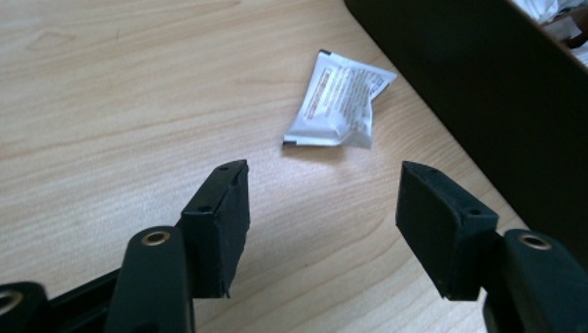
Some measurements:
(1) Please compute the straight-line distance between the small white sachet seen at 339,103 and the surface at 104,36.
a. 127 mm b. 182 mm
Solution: a
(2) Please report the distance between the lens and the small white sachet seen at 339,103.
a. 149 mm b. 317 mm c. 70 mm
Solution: a
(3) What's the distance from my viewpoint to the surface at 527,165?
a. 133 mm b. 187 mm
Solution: a
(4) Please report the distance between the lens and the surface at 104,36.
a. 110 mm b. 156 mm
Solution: b
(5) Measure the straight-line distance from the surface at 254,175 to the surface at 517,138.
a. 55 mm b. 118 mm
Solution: b
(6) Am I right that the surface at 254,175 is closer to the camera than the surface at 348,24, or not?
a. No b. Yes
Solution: b
